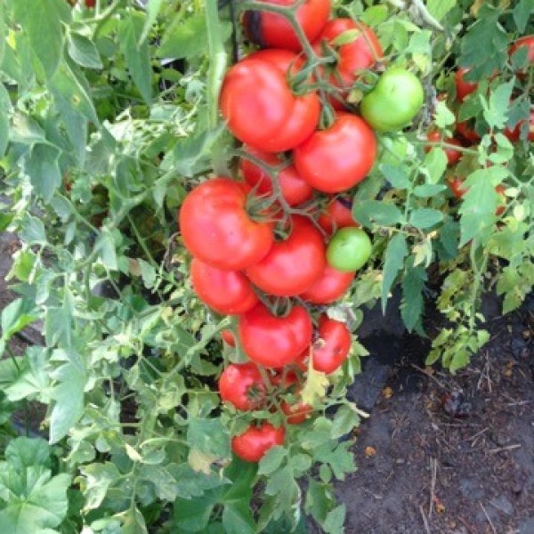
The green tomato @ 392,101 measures 52 millimeters across.
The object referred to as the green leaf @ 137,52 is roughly 77 millimeters long.
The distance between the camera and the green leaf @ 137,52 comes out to 868 millimeters.
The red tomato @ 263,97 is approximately 75 millimeters in width.
